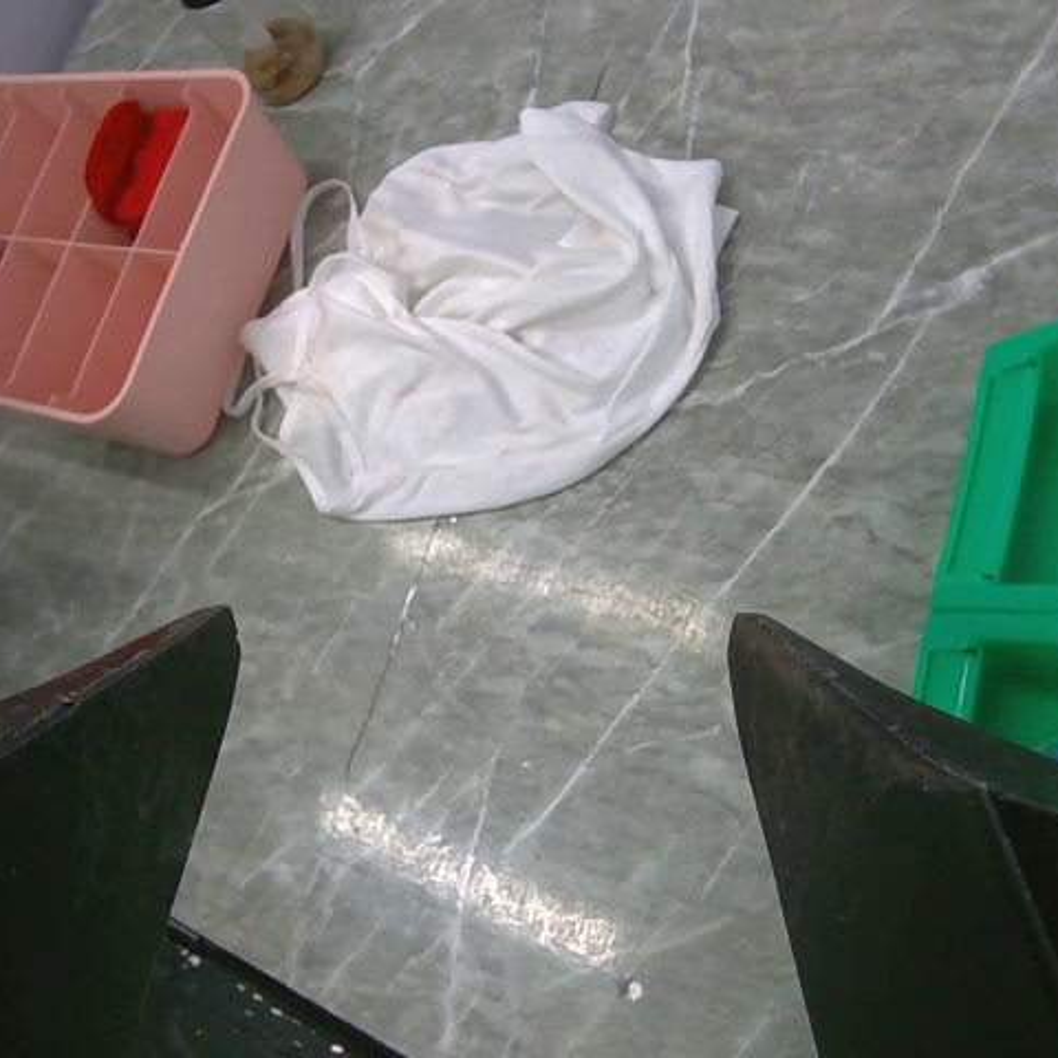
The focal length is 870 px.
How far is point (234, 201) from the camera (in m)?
0.52
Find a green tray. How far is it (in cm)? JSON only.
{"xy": [1048, 640], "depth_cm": 29.4}
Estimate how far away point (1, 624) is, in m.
0.58
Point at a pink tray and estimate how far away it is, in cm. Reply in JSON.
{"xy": [102, 331], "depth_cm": 52.6}
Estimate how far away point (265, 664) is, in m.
0.49
